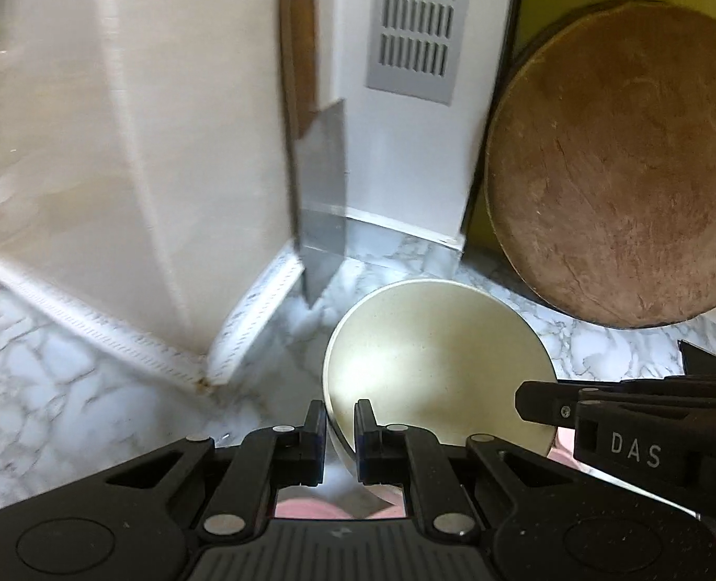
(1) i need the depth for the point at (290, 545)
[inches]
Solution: Approximately 2.0 inches.
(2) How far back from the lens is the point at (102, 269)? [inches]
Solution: Approximately 9.1 inches.
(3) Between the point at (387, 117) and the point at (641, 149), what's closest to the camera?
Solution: The point at (641, 149).
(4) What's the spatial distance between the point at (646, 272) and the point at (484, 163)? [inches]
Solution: Approximately 8.6 inches.
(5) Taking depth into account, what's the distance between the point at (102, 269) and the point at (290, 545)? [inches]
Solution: Approximately 9.9 inches.
